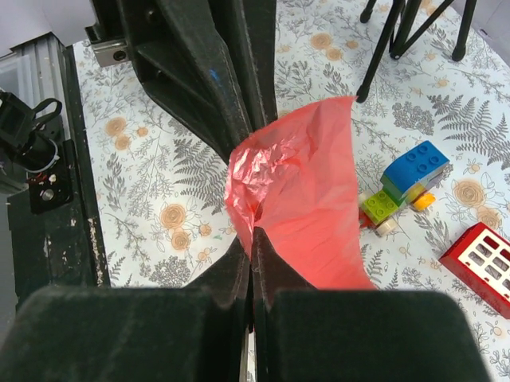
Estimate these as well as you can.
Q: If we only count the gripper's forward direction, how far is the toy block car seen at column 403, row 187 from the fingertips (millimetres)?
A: 138
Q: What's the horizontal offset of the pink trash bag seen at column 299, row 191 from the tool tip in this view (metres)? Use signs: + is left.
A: -0.020
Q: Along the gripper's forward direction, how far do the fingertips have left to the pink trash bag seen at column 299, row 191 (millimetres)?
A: 7
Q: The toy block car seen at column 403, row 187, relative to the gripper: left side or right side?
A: right
